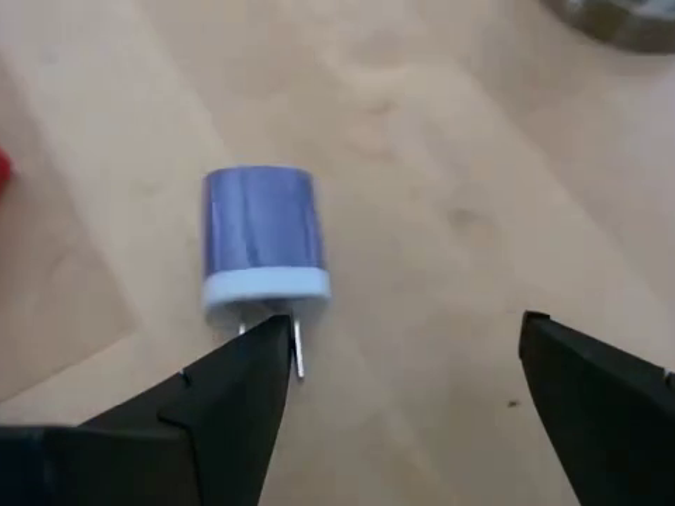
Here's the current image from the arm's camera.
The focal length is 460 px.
gripper-frame in-plane gripper move to the small blue plug at (265, 235) (centimetres; count left and down as positive) ... (+3, -2)
